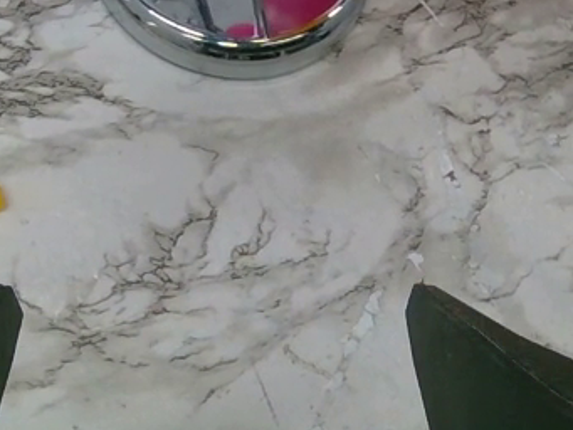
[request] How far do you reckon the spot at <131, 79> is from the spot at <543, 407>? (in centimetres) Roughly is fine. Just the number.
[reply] 26
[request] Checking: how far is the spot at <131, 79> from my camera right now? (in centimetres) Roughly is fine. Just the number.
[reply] 31
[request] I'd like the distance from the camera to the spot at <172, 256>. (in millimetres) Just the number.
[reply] 299
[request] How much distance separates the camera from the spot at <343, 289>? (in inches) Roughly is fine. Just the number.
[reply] 12
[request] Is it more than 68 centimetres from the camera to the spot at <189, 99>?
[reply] No
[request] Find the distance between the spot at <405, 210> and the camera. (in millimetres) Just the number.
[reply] 327
